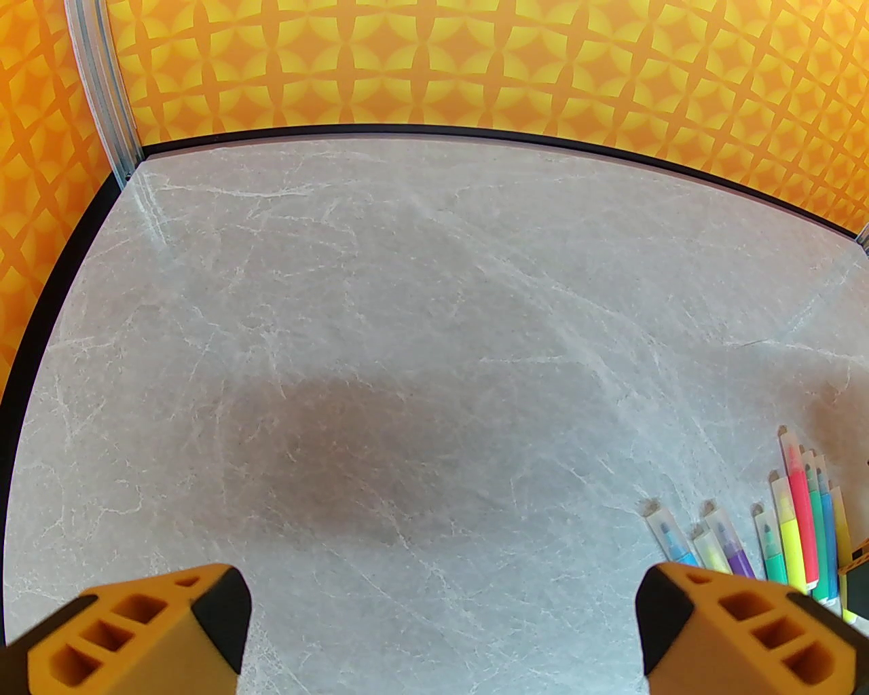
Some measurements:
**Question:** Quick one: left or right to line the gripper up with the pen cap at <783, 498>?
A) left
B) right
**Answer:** B

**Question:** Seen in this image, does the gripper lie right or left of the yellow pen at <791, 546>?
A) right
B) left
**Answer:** B

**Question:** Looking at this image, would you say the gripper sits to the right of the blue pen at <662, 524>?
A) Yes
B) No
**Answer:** B

